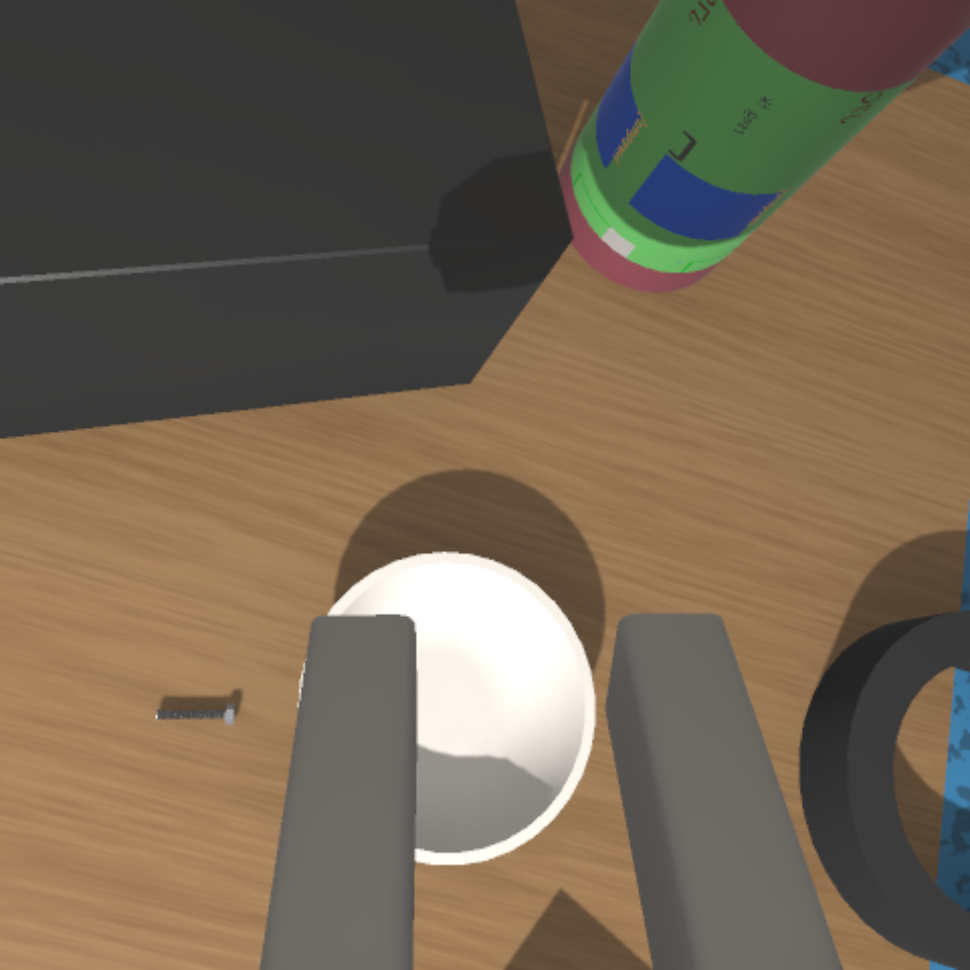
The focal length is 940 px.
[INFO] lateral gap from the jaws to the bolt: Left: 7.5 centimetres
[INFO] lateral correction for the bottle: Right: 6.6 centimetres
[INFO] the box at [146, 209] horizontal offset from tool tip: Left: 6.9 centimetres
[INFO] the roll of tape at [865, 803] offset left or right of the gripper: Right: 11.3 centimetres
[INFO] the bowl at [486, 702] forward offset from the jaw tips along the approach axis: 9.4 centimetres
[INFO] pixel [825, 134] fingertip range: 18.2 centimetres
